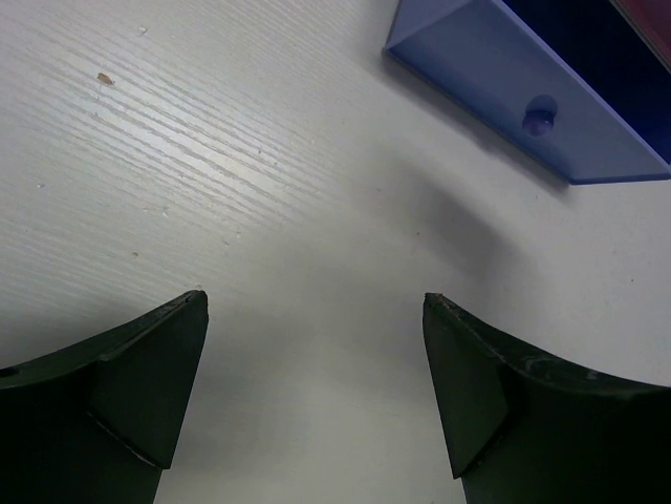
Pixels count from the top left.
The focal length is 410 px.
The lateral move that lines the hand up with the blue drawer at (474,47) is 86mm to the right.
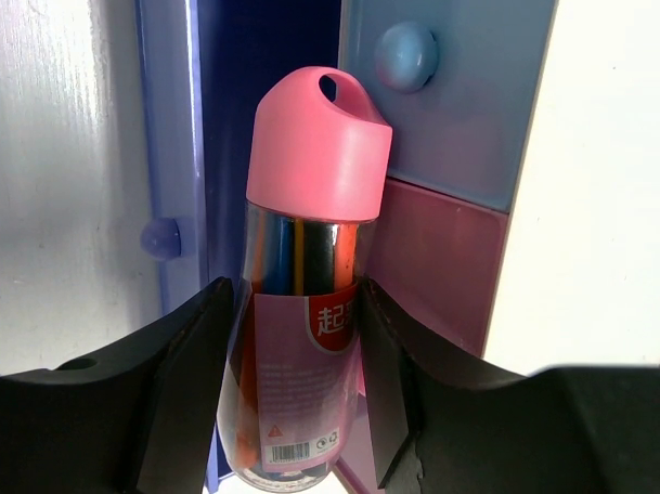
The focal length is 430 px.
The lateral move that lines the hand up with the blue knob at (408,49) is 32mm to the right.
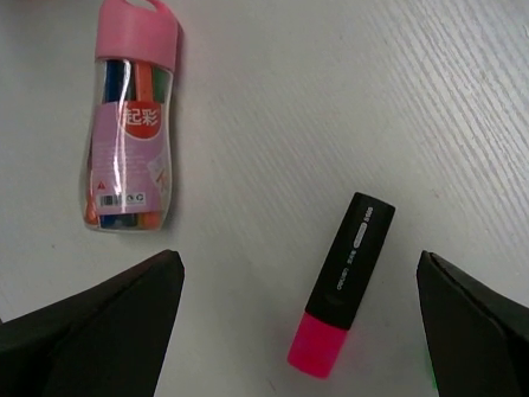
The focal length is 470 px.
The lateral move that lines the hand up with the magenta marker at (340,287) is 18mm to the right.
